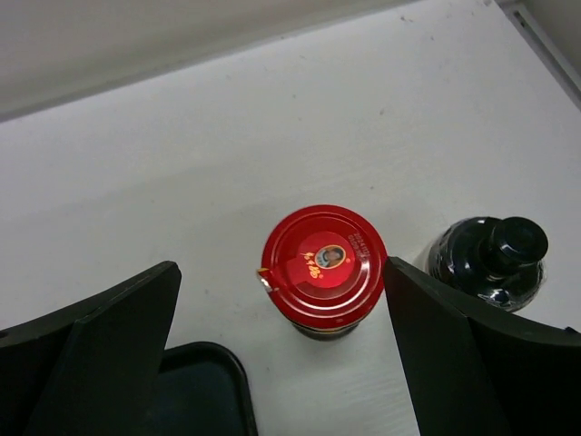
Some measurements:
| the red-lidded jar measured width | 6.5 cm |
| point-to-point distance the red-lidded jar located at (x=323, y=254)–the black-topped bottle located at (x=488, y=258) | 8.6 cm |
